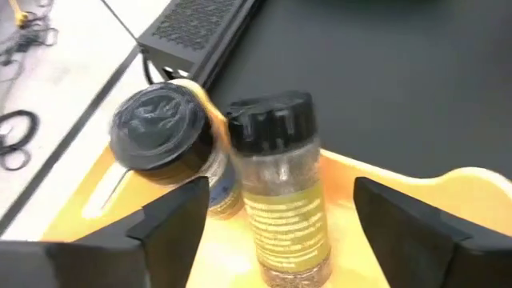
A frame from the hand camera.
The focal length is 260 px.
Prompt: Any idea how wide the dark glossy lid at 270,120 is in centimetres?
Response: 2.8cm

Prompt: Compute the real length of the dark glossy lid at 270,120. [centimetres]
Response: 4.0cm

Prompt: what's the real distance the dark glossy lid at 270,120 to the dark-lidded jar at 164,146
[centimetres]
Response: 4.6cm

